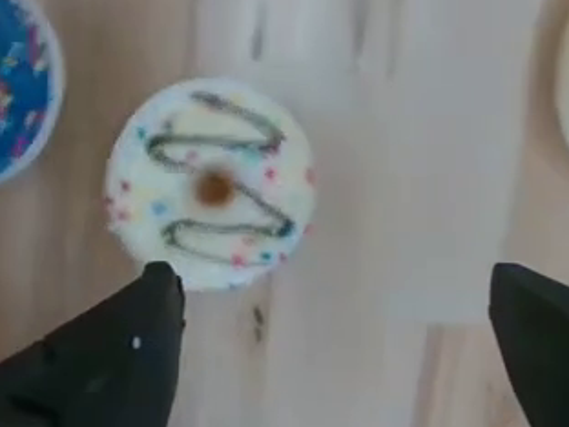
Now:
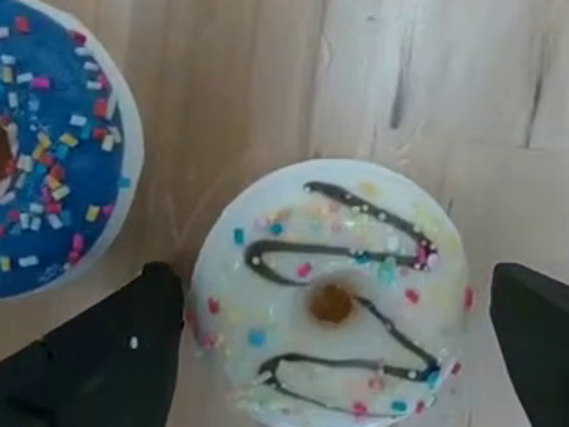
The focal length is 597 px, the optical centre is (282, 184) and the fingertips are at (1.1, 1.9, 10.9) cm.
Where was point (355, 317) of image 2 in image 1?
[230, 192]
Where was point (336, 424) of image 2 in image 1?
[222, 273]
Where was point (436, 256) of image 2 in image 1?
[286, 143]
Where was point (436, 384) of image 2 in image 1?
[293, 239]
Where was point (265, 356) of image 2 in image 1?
[165, 222]
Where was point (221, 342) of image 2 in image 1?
[132, 212]
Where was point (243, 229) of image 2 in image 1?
[144, 127]
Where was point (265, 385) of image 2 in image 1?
[167, 244]
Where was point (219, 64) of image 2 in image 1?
[120, 9]
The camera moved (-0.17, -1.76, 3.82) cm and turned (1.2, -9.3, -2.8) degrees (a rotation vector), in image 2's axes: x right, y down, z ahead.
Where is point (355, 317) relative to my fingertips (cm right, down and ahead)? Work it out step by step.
Match in image 1: (230, 192)
Lens distortion: small
Corrected for the turn = (230, 192) rotated by (-1.2, 9.3, 2.8) degrees = (326, 204)
Disparity in y = 204 − 317 = -113 px
Pixels from centre = 204 − 184 = 20 px
Depth = (focal length × move down − pixels from centre × move ahead) ÷ disparity = (597 × (-1.76) − 20 × 3.82) ÷ (-113) = (-1050.72 − 76.4) ÷ (-113) = -1127.12 ÷ (-113) = 10.0 cm
Right of the camera = (x − centre x) × depth ÷ focal length = (355 − 282) × 10.0 ÷ 597 = 1.2 cm
Down from the camera = (y − centre y) × depth ÷ focal length = (317 − 184) × 10.0 ÷ 597 = 2.2 cm
Offset = (right, down, depth) − fingertips = (1.2, 2.2, 10.0) − (1.1, 1.9, 10.9) = (0.1, 0.3, -0.9) cm
Would closing now pinch that exact spot? yes
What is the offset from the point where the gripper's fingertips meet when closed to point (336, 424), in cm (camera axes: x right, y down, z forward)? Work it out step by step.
Match in image 1: (222, 273)
Lens distortion: small
Corrected for the turn = (222, 273) rotated by (-1.2, 9.3, 2.8) degrees = (314, 285)
Disparity in y = 285 − 424 = -139 px
Pixels from centre = 285 − 184 = 101 px
Depth = (focal length × move down − pixels from centre × move ahead) ÷ disparity = (597 × (-1.76) − 101 × 3.82) ÷ (-139) = (-1050.72 − 385.82) ÷ (-139) = -1436.54 ÷ (-139) = 10.3 cm
Right of the camera = (x − centre x) × depth ÷ focal length = (336 − 282) × 10.3 ÷ 597 = 0.9 cm
Down from the camera = (y − centre y) × depth ÷ focal length = (424 − 184) × 10.3 ÷ 597 = 4.1 cm
Offset = (right, down, depth) − fingertips = (0.9, 4.1, 10.3) − (1.1, 1.9, 10.9) = (-0.2, 2.2, -0.6) cm
Would closing now pinch that exact spot? no
